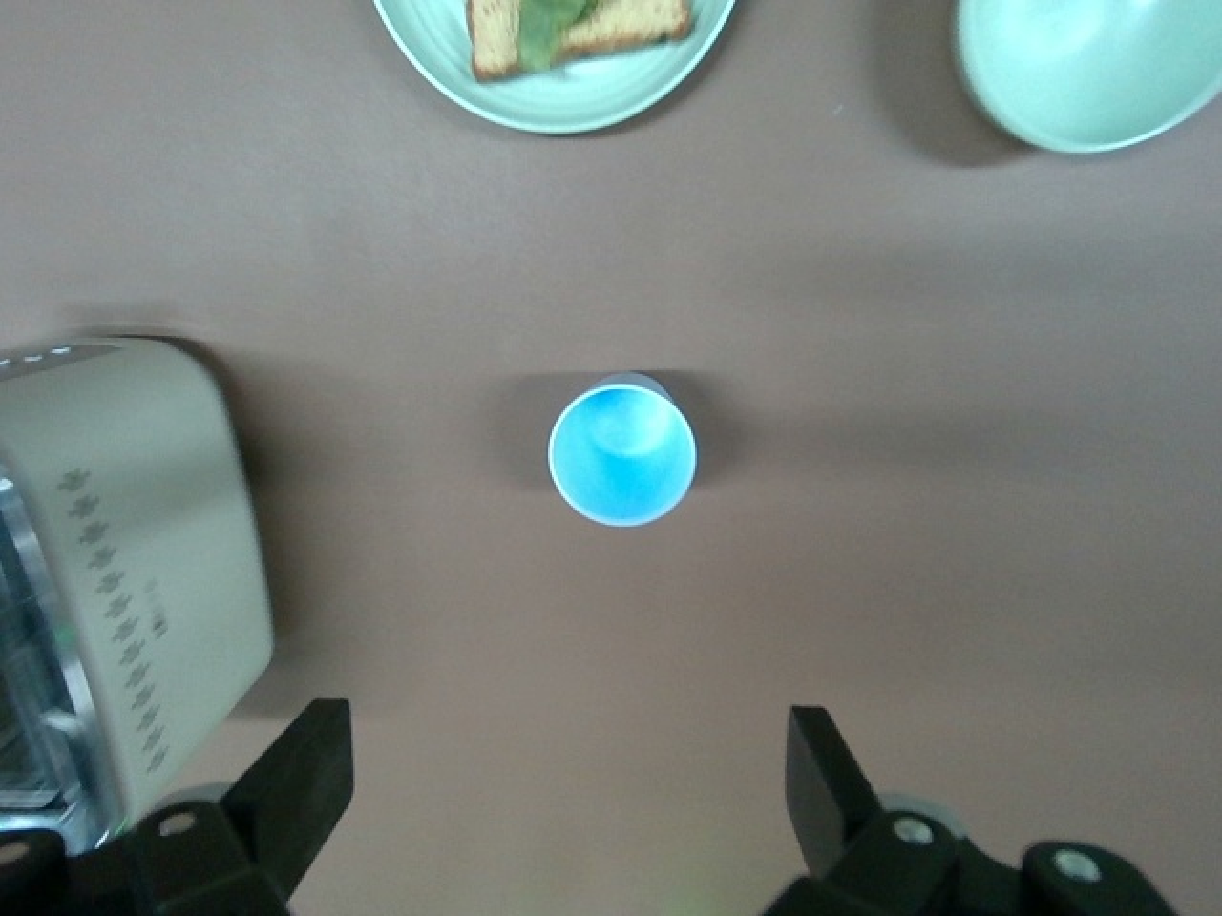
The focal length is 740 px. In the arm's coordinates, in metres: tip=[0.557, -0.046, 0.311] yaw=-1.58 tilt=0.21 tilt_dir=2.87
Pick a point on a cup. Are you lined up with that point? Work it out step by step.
Cup: pixel (621, 449)
Going straight down, the gripper lands at: (626, 421)
Offset right in the image ≈ -0.004 m
Offset up in the image ≈ -0.018 m
Image right, in the arm's axes = (cos(yaw), sin(yaw)) = (cos(-1.58), sin(-1.58)) = (-0.009, -1.000)
Image up, in the arm's axes = (-sin(yaw), cos(yaw)) = (1.000, -0.009)
Move = offset right × image right + offset up × image up = -0.004 × (-0.009, -1.000) + (-0.018) × (1.000, -0.009) = (-0.018, 0.004) m
Goal = tip + move = (0.557, -0.046) + (-0.018, 0.004) = (0.539, -0.042) m
Distance to move = √((-0.018)² + 0.004²) = 0.018 m
Lined up (within 0.02 m)? 0.018 < 0.02, so yes
